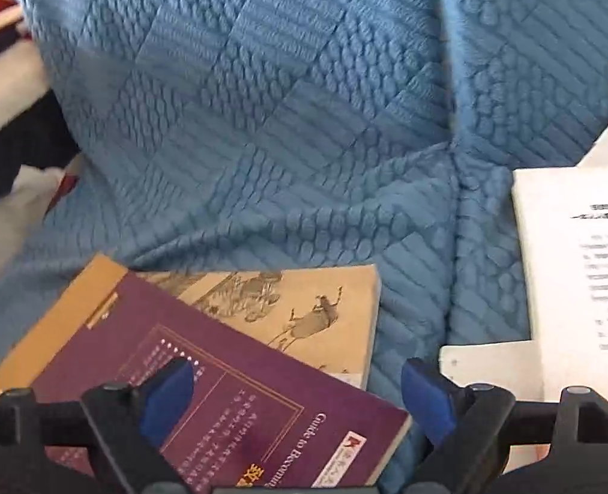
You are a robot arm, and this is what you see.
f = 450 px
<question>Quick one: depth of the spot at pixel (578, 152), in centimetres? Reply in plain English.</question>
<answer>It's about 24.5 centimetres away.</answer>
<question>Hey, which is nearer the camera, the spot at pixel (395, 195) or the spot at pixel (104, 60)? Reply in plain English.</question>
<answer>The spot at pixel (395, 195) is the nearer one.</answer>
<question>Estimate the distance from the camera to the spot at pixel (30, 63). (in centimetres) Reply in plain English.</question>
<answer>35.6 centimetres or so.</answer>
